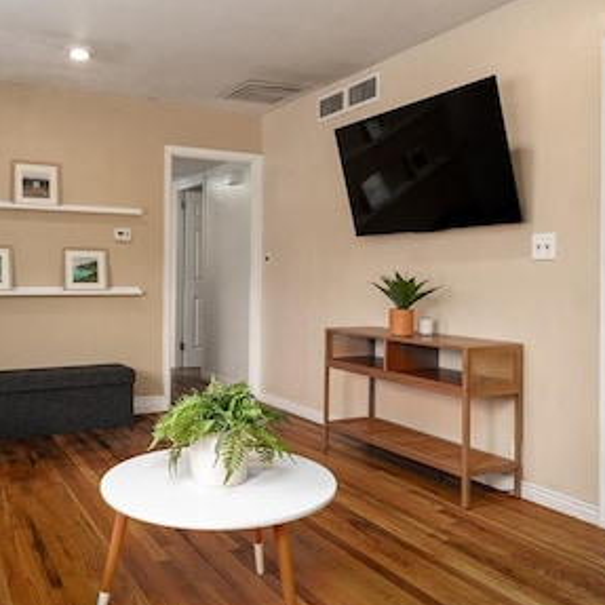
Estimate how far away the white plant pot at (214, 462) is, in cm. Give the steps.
Opposite edges: (188, 461), (251, 461)
Actual span ≈ 17.4 cm
Span in the image = 251 - 188 = 63 px
Focal length ≈ 640 px
Depth = focal length * actual span / span in the image = 640 * 17.4 / 63 = 176.8 cm
